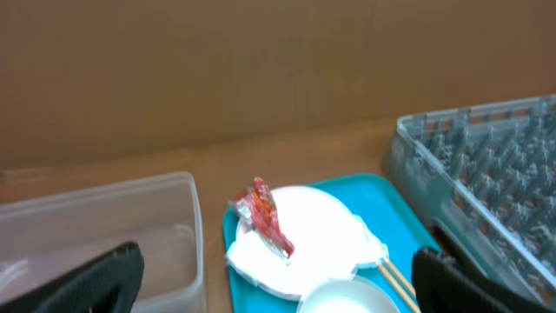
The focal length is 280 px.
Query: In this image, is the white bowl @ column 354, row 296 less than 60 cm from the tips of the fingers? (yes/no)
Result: Yes
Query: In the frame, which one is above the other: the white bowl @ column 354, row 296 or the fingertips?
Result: The fingertips
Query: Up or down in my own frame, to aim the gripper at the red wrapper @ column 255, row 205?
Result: Down
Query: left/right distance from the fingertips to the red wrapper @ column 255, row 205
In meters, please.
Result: Left: 0.036 m
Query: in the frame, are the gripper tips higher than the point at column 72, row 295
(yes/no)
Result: Yes
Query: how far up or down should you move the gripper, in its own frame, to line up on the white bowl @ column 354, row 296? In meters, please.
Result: Down: 0.234 m
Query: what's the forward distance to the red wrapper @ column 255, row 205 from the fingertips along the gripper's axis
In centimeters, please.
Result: 28.8 cm
